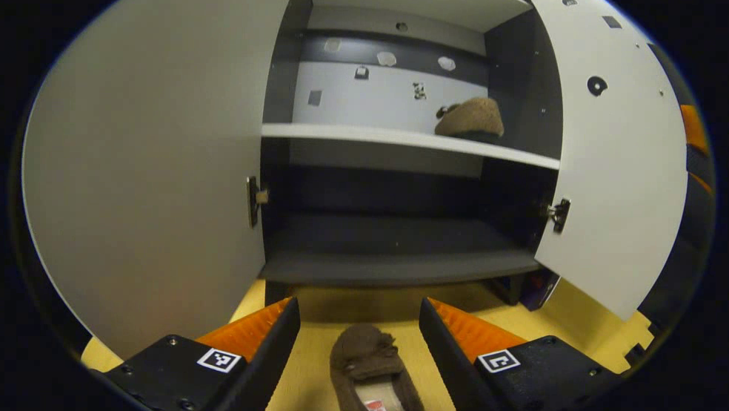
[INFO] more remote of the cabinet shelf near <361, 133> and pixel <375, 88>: pixel <375, 88>
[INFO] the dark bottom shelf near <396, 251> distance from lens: 37.0 cm
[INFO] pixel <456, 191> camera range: 56.9 cm
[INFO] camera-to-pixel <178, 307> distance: 10.7 cm
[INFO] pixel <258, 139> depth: 24.5 cm
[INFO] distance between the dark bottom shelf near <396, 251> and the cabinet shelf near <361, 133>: 21.7 cm
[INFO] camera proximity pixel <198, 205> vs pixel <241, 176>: pixel <198, 205>
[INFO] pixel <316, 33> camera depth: 41.9 cm
